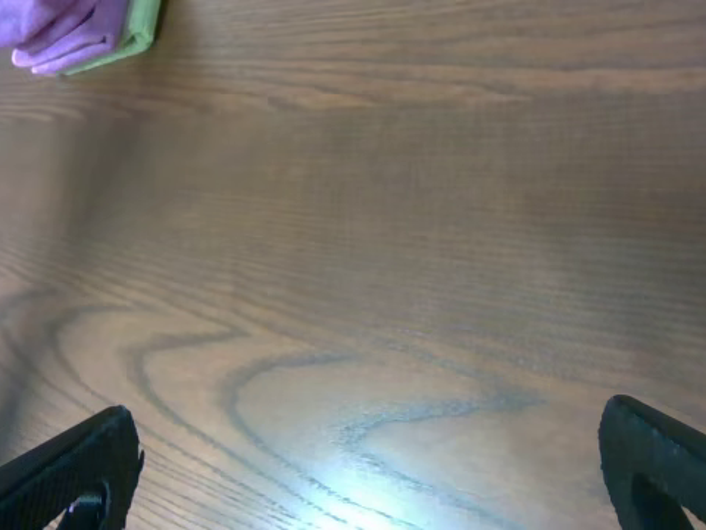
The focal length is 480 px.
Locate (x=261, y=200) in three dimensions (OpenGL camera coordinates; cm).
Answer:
(-7.0, 4.9, -36.4)

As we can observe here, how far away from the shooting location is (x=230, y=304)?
346 mm

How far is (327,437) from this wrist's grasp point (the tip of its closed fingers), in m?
0.203

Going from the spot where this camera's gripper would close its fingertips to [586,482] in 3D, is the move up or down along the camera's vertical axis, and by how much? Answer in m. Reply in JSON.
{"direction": "down", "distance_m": 0.069}

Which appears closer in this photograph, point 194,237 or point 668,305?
point 668,305

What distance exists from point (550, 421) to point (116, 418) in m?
0.212

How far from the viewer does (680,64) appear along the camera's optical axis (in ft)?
0.863

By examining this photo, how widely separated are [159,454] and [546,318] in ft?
0.890

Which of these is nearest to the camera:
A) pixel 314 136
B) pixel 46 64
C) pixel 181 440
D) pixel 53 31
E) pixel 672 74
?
pixel 672 74

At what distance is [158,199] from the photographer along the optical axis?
41.4 centimetres

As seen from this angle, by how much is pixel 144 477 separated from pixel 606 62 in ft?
1.326

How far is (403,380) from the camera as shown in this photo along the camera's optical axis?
0.276m

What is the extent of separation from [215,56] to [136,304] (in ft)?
0.774

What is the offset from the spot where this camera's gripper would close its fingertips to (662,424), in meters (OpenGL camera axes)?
(0.050, 0.008, 0.018)

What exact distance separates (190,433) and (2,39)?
44.1cm

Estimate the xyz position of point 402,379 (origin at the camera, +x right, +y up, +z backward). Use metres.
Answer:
(0.029, -0.066, -0.277)

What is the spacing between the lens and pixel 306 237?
335mm

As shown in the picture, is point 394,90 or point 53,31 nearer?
point 394,90

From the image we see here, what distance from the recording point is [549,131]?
0.285 m

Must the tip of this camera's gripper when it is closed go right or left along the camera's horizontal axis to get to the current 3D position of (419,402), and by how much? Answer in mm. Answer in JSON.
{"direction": "right", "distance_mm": 37}

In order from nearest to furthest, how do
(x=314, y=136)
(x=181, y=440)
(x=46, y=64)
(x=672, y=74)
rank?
(x=672, y=74) < (x=181, y=440) < (x=314, y=136) < (x=46, y=64)

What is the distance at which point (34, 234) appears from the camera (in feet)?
1.560

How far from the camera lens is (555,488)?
0.752ft

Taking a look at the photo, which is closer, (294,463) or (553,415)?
(553,415)

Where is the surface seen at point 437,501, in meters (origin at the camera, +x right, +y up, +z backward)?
(0.044, -0.124, -0.249)

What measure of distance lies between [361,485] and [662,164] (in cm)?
24.1

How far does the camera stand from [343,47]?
376 mm
